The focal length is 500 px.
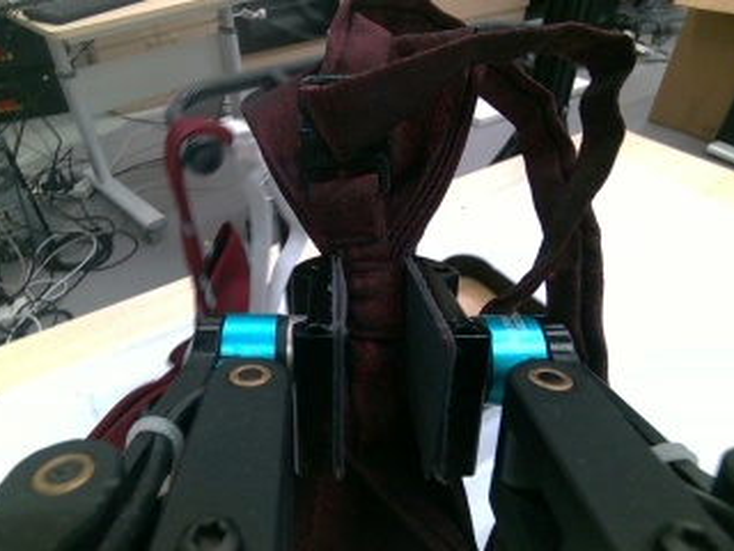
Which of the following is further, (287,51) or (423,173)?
(287,51)

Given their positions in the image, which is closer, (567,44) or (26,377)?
(567,44)

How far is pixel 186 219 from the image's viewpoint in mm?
178

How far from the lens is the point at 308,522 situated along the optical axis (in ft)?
0.270

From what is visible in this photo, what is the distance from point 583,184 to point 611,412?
0.052 m

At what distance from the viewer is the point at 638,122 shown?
6.906ft

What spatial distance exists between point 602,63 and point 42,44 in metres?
2.693

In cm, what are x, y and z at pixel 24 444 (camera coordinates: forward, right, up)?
(27.8, -20.4, -10.1)

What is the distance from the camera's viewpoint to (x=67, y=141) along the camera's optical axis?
207.4 cm

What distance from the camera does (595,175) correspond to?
0.328ft

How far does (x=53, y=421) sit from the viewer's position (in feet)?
0.951

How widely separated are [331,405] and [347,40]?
2.86 inches

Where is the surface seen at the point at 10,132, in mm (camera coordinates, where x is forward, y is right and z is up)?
(2165, -1658, 669)

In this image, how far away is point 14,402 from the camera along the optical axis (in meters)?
0.299

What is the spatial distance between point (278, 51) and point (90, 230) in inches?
58.53

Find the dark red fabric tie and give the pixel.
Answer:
(377,230)

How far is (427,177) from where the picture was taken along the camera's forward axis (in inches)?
3.86
